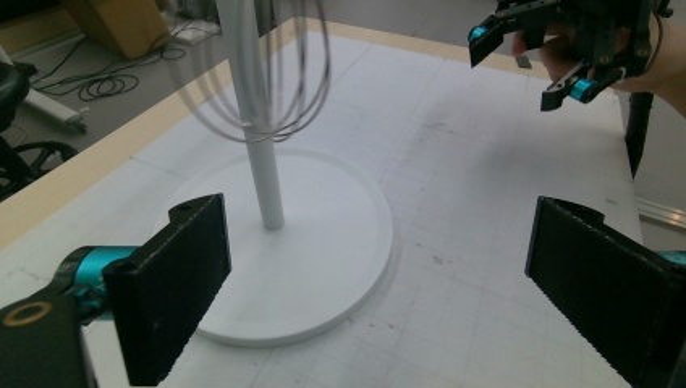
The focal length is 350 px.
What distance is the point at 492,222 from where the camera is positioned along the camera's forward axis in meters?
0.327

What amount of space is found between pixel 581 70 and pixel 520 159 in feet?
0.449

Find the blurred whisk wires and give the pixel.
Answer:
(261,84)

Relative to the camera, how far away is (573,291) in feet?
0.265

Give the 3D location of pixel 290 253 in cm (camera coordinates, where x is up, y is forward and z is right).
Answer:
(-4.8, 28.8, -4.3)

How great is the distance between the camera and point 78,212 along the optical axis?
1.071 feet

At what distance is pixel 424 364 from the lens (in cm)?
23.8

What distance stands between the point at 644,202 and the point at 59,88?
8.077 feet

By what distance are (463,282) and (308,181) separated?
16.8 centimetres

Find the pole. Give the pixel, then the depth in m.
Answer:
[262,162], 0.250 m

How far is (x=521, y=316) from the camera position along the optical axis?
0.263 m

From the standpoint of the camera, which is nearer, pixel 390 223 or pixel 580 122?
pixel 390 223

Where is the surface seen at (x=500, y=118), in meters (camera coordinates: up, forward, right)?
(0.096, 0.445, 0.200)

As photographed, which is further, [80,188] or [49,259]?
[80,188]

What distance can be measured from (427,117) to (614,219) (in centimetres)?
22.4

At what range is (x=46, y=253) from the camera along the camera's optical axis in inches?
11.62

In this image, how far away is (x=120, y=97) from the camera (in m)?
1.591

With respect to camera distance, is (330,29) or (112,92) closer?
(330,29)

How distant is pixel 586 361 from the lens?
0.790 ft
